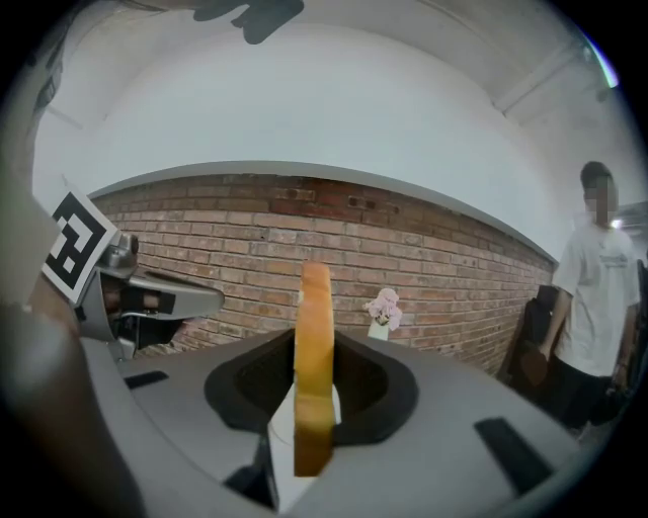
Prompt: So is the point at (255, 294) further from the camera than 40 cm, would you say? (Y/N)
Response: Y

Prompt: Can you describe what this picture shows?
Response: A wide fisheye view shows a gripper with a golden-orange strip in front of it, a brick wall with a white wall above, some flowers in a vase, and a person standing on the right.

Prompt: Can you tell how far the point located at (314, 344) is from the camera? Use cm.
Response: 8.5

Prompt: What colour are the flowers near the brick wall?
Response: Pale pink

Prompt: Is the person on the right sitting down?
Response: No, the person on the right is standing.

